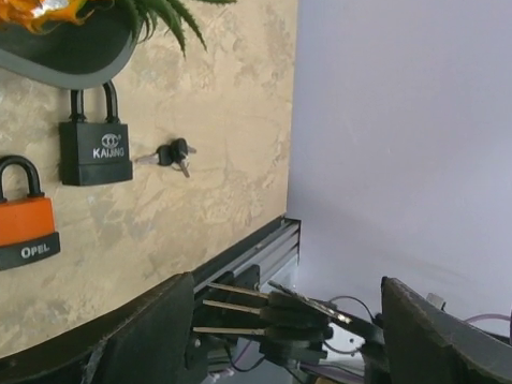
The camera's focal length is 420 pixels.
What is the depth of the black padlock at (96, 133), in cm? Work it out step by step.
Actual size ~ 5.1 cm
Endpoints: (60, 138), (127, 130)
Size in the image = sqrt((127 - 60)**2 + (138 - 130)**2) = 67 px
Distance = focal length * actual size / size in the image = 420 * 5.1 / 67 = 32.0 cm
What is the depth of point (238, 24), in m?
0.524
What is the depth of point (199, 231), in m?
0.514
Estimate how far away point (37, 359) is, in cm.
7.2
